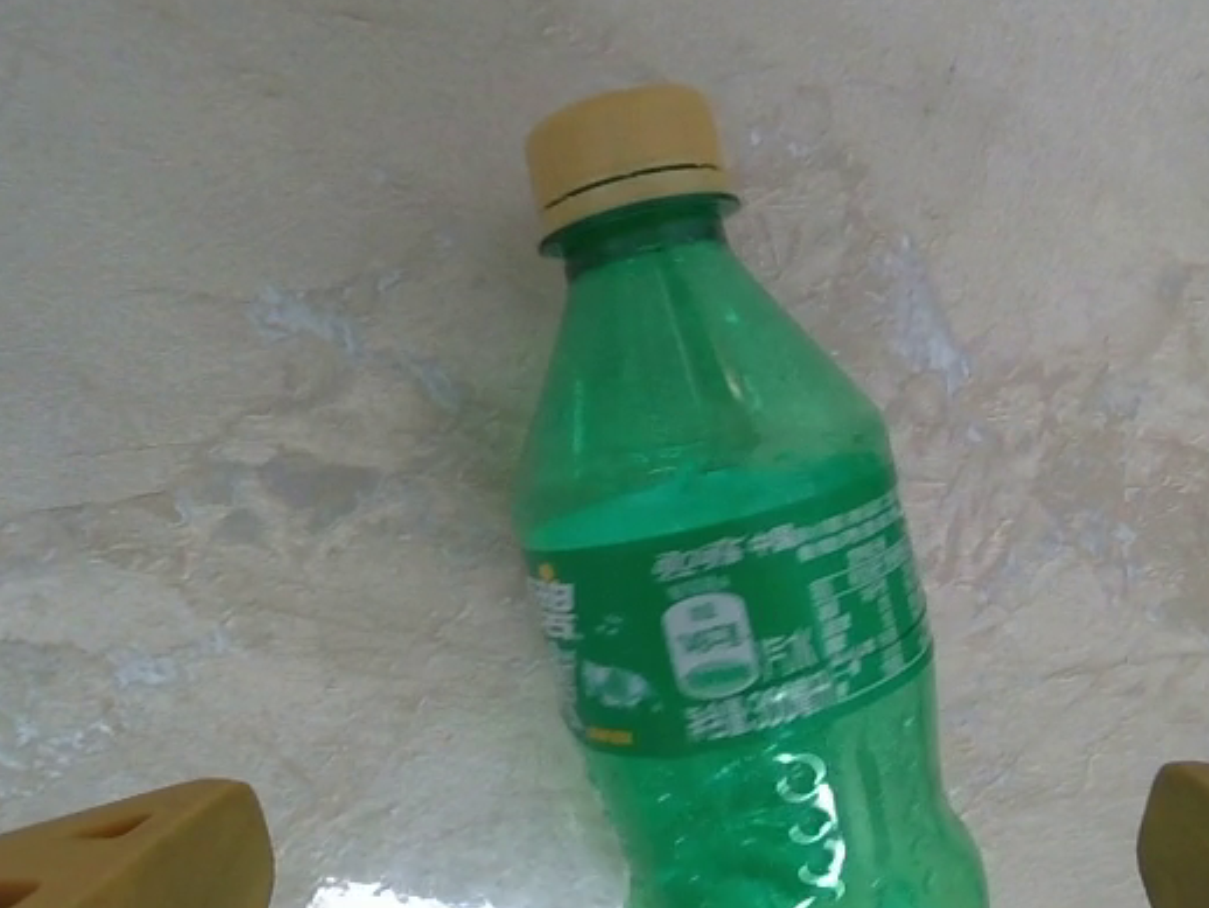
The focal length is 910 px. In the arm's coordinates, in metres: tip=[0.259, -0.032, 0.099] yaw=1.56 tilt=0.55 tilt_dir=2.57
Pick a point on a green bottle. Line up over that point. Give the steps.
Green bottle: pixel (734, 696)
Going straight down, the gripper lands at: (629, 737)
Error right in the image ≈ 0.013 m
Error up in the image ≈ 0.006 m
Image right, in the arm's axes = (cos(yaw), sin(yaw)) = (cos(1.56), sin(1.56)) = (0.011, 1.000)
Image up, in the arm's axes = (-sin(yaw), cos(yaw)) = (-1.000, 0.011)
Move = error right × image right + error up × image up = 0.013 × (0.011, 1.000) + 0.006 × (-1.000, 0.011) = (-0.006, 0.013) m
Target = tip + move = (0.259, -0.032) + (-0.006, 0.013) = (0.253, -0.019) m
Distance to move = √((-0.006)² + 0.013²) = 0.014 m
Lined up before the move (within 0.02 m)? 0.014 < 0.02, so yes
